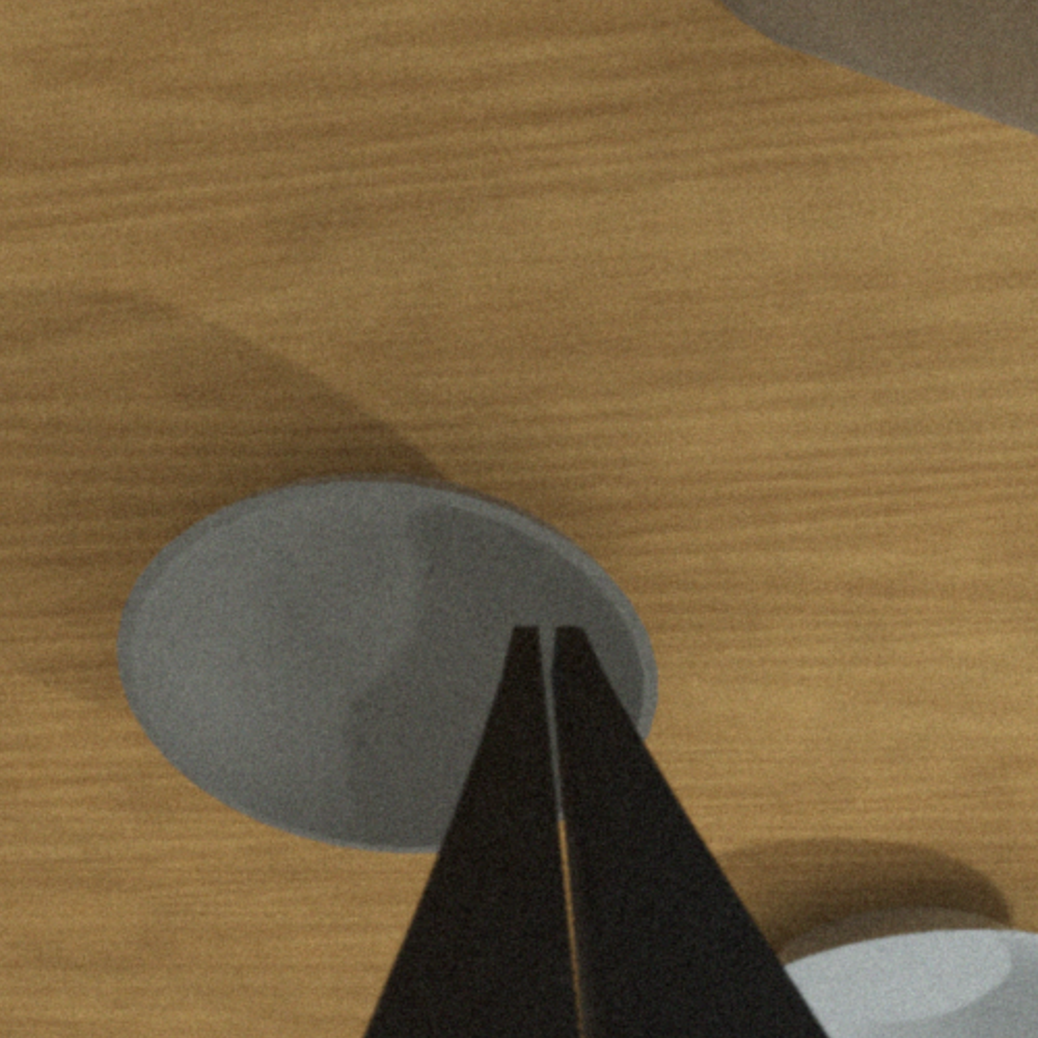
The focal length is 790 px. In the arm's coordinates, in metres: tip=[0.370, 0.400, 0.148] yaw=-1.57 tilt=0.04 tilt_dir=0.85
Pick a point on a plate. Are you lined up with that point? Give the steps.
Plate: pixel (926, 1001)
Going straight down, the gripper lands at: (529, 408)
Gap right in the image ≈ 0.164 m
Gap up in the image ≈ -0.245 m
Image right, in the arm's axes = (cos(yaw), sin(yaw)) = (cos(-1.57), sin(-1.57)) = (0.001, -1.000)
Image up, in the arm's axes = (-sin(yaw), cos(yaw)) = (1.000, 0.001)
Move = gap right × image right + gap up × image up = 0.164 × (0.001, -1.000) + (-0.245) × (1.000, 0.001) = (-0.245, -0.164) m
New position = tip + move = (0.370, 0.400) + (-0.245, -0.164) = (0.125, 0.236) m
Length of the move = √((-0.245)² + (-0.164)²) = 0.295 m
Lined up (within 0.02 m)? 0.295 ≥ 0.02, so no
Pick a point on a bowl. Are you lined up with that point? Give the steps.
Bowl: pixel (358, 648)
Going straight down, the gripper lands at: (529, 408)
Gap right in the image ≈ -0.039 m
Gap up in the image ≈ -0.066 m
Image right, in the arm's axes = (cos(yaw), sin(yaw)) = (cos(-1.57), sin(-1.57)) = (0.001, -1.000)
Image up, in the arm's axes = (-sin(yaw), cos(yaw)) = (1.000, 0.001)
Move = gap right × image right + gap up × image up = -0.039 × (0.001, -1.000) + (-0.066) × (1.000, 0.001) = (-0.066, 0.039) m
New position = tip + move = (0.370, 0.400) + (-0.066, 0.039) = (0.304, 0.439) m
Length of the move = √((-0.066)² + 0.039²) = 0.077 m
Lined up (within 0.02 m)? 0.077 ≥ 0.02, so no
